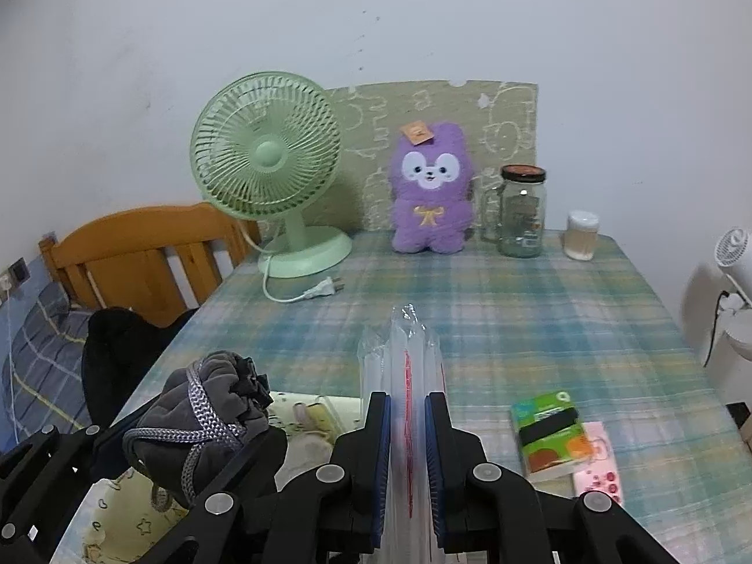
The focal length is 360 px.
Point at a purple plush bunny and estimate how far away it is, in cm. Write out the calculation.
Pixel: (429, 174)
Edge pixels: (392, 188), (468, 187)
Size in the image = √((468 - 392)² + (188 - 187)²) = 76 px
True size ≈ 12.2 cm
Depth = focal length × true size / size in the image = 360 × 12.2 / 76 = 57.8 cm
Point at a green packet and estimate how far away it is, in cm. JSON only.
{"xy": [551, 434], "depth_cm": 25.6}
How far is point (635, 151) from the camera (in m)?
0.52
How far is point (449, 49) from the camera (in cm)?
47.0
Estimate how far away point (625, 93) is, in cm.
45.8
